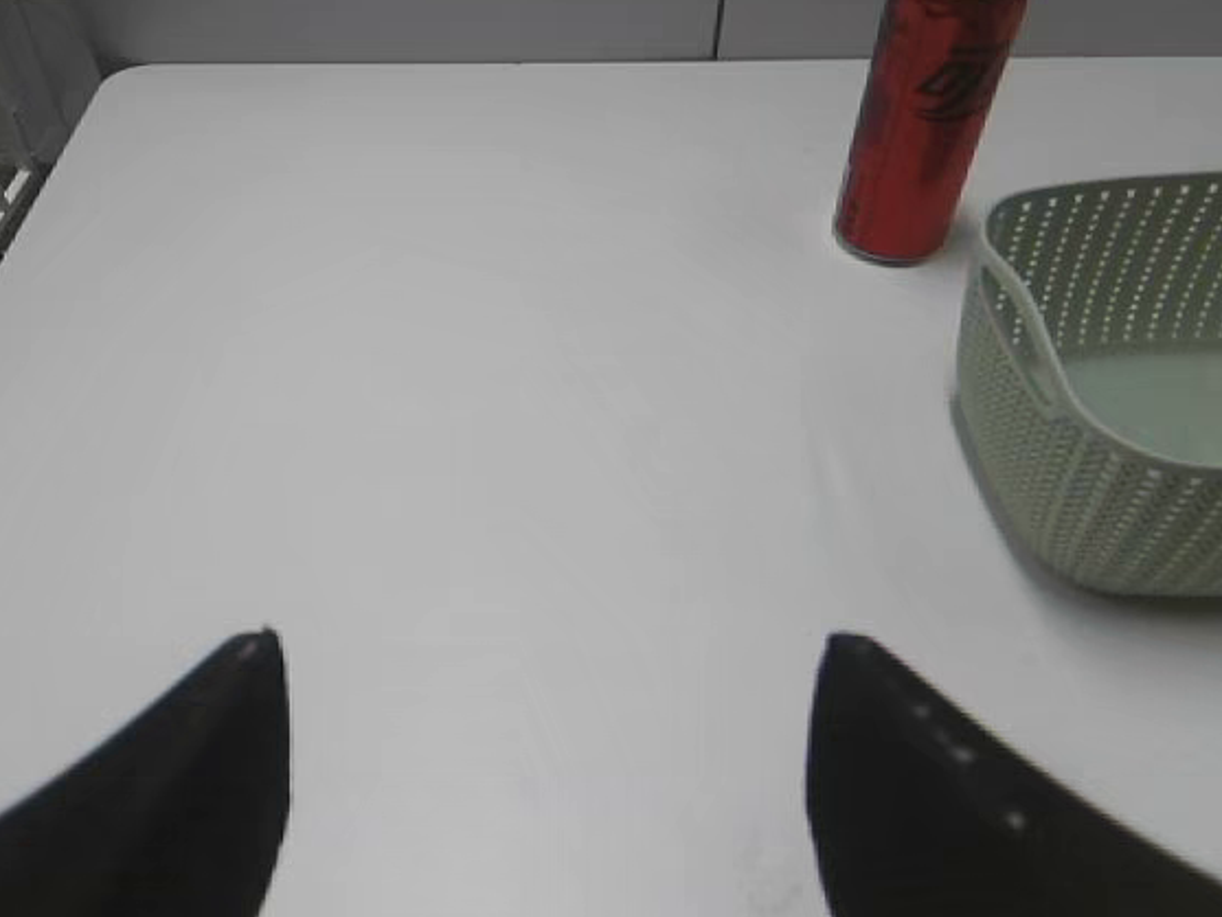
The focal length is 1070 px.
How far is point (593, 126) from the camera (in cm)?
63.6
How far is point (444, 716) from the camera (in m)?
0.38
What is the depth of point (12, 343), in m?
0.51
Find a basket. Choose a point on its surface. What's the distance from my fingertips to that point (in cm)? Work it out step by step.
Where the fingertips would meet: pixel (548, 721), depth ≈ 12.0 cm
Basket: pixel (1089, 352), depth ≈ 48.4 cm
Ahead = object depth − fingertip depth = 48.4 − 12.0 = 36.4 cm
Right of the fingertips ≈ 24.8 cm
Down from the fingertips ≈ -6.7 cm
Total distance = √(ahead² + right² + down²) = √(36.4² + 24.8² + (-6.7)²) = 44.6 cm
